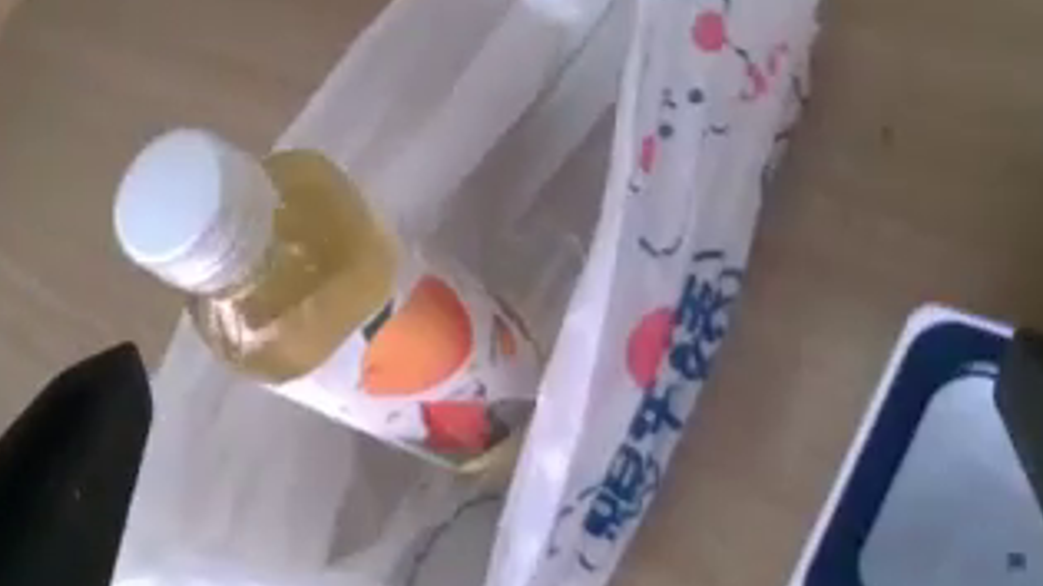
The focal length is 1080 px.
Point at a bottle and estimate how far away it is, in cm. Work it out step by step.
Pixel: (355, 322)
Edge pixels: (259, 379), (382, 228)
Span in pixels = sqrt((382 - 259)**2 + (379 - 228)**2) = 195 px
True span ~ 5.6 cm
Depth = focal length * true span / span in pixels = 1080 * 5.6 / 195 = 31.0 cm
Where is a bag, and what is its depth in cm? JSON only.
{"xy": [465, 147], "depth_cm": 44.1}
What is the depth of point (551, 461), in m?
0.335
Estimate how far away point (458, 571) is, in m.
0.401
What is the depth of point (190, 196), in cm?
27.6
